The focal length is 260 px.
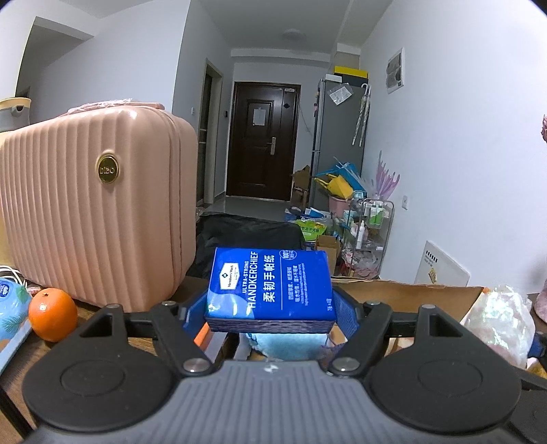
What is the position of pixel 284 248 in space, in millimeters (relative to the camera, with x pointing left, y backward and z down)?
(-48, -1009, 78)

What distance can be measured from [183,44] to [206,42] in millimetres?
721

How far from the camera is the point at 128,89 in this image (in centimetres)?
210.1

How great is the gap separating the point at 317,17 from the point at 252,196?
3.225 m

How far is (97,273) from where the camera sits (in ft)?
0.758

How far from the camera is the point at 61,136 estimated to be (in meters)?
0.186

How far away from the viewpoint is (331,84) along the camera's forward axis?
2425mm

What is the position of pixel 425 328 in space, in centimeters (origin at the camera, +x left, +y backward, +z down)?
(-5.5, -7.5, 3.6)

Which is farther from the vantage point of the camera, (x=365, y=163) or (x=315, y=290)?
(x=365, y=163)

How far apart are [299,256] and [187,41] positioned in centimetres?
289.9

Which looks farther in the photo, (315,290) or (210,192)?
(210,192)

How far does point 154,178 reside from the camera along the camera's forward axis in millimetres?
217

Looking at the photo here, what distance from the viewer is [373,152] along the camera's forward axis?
2293mm

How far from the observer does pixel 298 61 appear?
12.183ft

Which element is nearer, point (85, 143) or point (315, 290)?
point (315, 290)

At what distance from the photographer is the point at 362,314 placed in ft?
0.330

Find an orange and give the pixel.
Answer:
(52, 314)

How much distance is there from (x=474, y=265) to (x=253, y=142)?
4107 mm

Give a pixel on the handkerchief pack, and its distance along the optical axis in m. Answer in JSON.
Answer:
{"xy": [272, 286], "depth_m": 0.137}
